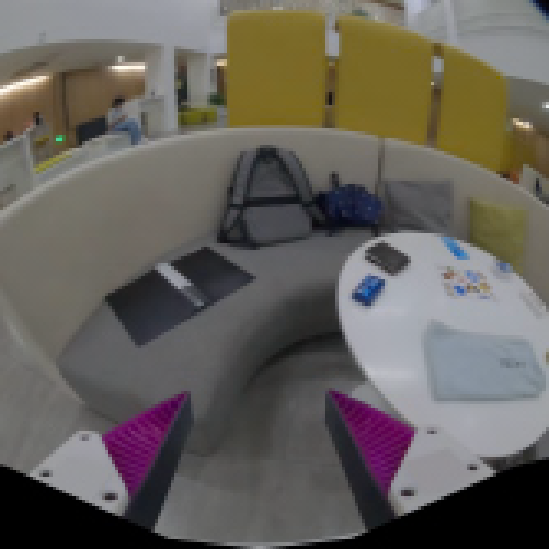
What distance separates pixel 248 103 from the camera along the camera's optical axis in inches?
56.01

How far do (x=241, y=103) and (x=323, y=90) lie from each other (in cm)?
46.7

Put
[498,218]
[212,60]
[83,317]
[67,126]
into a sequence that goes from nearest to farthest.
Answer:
[83,317]
[498,218]
[67,126]
[212,60]

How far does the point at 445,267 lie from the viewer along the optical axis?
2.602ft

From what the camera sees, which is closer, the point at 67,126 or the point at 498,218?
the point at 498,218

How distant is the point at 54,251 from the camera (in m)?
0.704

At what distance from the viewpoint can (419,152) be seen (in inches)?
53.07

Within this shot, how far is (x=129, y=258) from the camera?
1032 millimetres

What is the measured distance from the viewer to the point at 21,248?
0.580 meters

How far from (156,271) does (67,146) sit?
22.363 feet

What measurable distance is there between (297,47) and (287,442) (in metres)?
1.890

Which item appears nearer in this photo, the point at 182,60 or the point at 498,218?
the point at 498,218

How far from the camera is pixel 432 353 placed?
0.535 m

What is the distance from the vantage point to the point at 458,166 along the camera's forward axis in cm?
129.7

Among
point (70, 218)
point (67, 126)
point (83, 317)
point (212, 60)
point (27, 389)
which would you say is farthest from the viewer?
point (212, 60)

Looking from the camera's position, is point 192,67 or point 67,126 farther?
point 192,67

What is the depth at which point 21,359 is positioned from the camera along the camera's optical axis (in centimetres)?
107.1

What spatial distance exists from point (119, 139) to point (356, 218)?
4.462 m

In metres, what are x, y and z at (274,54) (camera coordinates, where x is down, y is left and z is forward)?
(-1.208, -0.019, 1.222)

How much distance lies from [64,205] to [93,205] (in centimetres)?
12.2

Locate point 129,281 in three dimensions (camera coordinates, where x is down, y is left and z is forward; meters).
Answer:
(0.021, 0.573, 1.043)

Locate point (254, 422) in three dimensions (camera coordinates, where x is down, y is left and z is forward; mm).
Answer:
(588, 73, 1039)

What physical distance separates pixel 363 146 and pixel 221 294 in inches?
42.59
